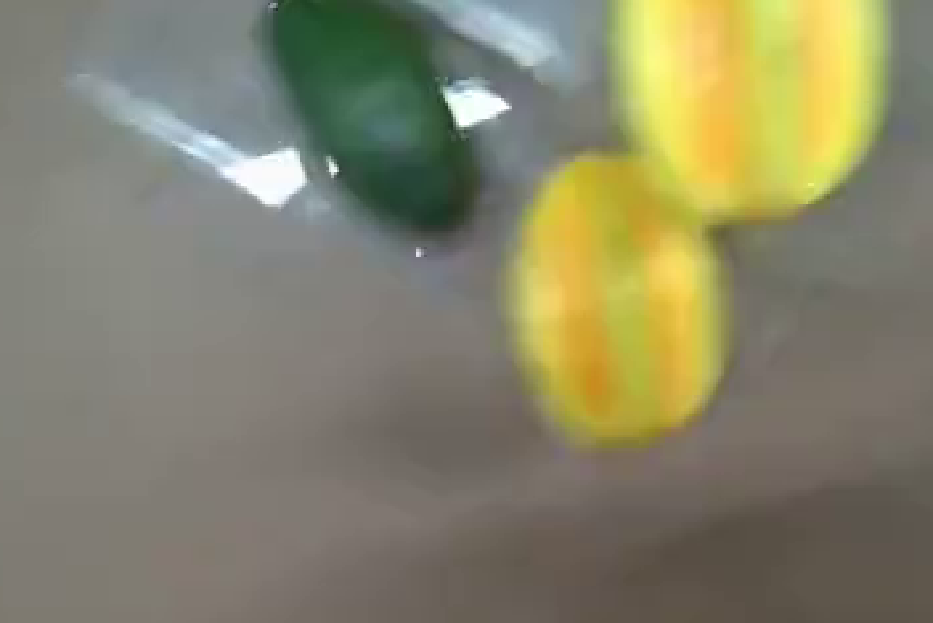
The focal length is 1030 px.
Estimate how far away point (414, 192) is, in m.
0.348
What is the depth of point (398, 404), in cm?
44.3
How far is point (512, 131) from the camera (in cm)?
41.9
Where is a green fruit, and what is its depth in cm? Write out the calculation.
Location: (361, 86)
Endpoints: (309, 134), (439, 80)
Span in pixels = sqrt((439 - 309)^2 + (134 - 80)^2) = 141 px
Real span: about 4.7 cm
Distance = focal length * real span / span in pixels = 1030 * 4.7 / 141 = 34.3 cm
